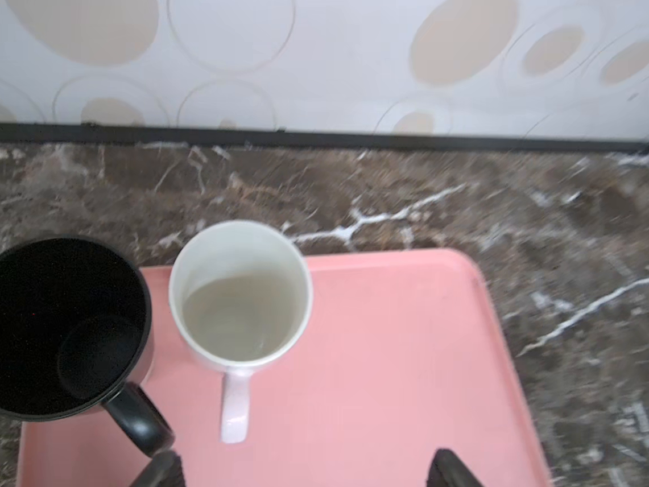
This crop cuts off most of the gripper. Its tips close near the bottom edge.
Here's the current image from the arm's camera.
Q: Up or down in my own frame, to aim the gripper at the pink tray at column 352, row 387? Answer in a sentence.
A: In the tool frame, pointing straight at the pink tray at column 352, row 387 requires the gripper to move down.
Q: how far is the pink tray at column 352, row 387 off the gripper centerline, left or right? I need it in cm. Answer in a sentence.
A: Measured sideways from the fingers, the position of the pink tray at column 352, row 387 is 4.1 cm to the right.
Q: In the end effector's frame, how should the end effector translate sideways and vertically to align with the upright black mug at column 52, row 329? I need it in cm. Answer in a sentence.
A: The alignment correction needed for the upright black mug at column 52, row 329 in the gripper frame is 16.7 cm to the left and 6.7 cm down.
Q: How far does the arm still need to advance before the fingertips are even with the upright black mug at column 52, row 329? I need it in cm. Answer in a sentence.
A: Depth-wise, along the approach, the upright black mug at column 52, row 329 lies in front of the fingers by 14.3 cm.
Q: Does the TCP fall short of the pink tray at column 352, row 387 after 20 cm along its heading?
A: nope
